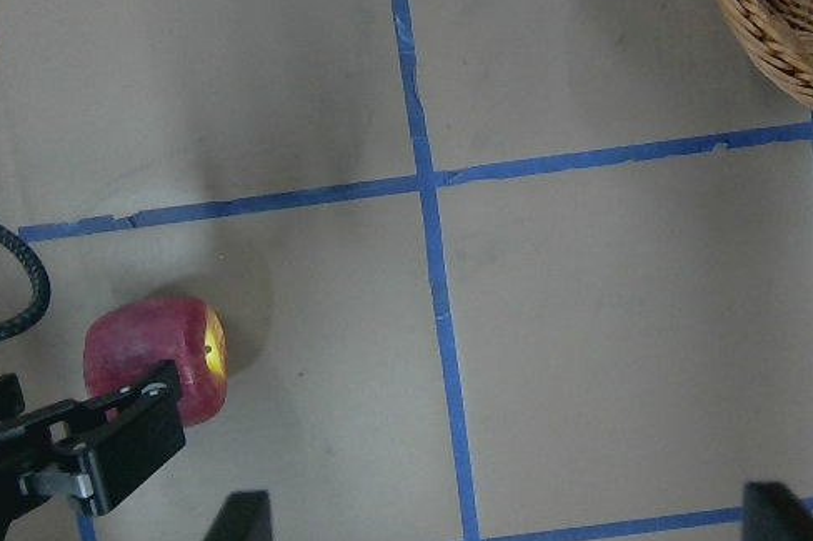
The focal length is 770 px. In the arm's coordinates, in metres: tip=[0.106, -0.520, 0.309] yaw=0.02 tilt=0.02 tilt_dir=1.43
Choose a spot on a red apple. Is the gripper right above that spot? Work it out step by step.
Red apple: pixel (144, 333)
Going straight down, the gripper lands at: (464, 275)
Offset right in the picture ≈ -0.173 m
Offset up in the picture ≈ -0.020 m
Picture right, in the arm's axes = (cos(yaw), sin(yaw)) = (cos(0.02), sin(0.02)) = (1.000, 0.020)
Picture up, in the arm's axes = (-sin(yaw), cos(yaw)) = (-0.020, 1.000)
Move = offset right * picture right + offset up * picture up = -0.173 * (1.000, 0.020) + (-0.020) * (-0.020, 1.000) = (-0.173, -0.023) m
Goal = tip + move = (0.106, -0.520) + (-0.173, -0.023) = (-0.067, -0.543) m
Length of the move = sqrt((-0.173)^2 + (-0.023)^2) = 0.175 m
Lined up (within 0.02 m)? 0.175 >= 0.02, so no
